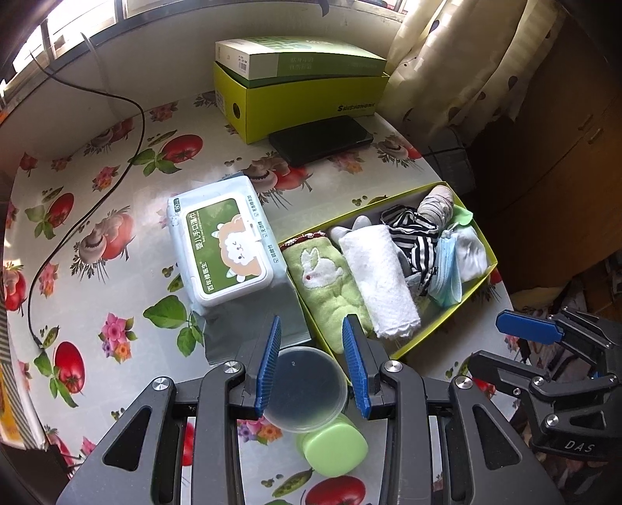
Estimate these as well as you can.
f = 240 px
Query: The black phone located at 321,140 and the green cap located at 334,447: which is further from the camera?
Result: the black phone
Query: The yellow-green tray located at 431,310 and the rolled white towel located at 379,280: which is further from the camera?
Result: the yellow-green tray
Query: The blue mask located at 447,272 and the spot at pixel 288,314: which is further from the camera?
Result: the blue mask located at 447,272
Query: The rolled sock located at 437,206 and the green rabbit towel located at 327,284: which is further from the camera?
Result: the rolled sock
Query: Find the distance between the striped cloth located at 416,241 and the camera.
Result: 9.4 inches
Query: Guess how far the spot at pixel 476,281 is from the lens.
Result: 10.6 inches
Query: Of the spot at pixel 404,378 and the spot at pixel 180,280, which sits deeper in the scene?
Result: the spot at pixel 180,280
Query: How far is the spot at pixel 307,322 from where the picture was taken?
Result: 8.4 inches
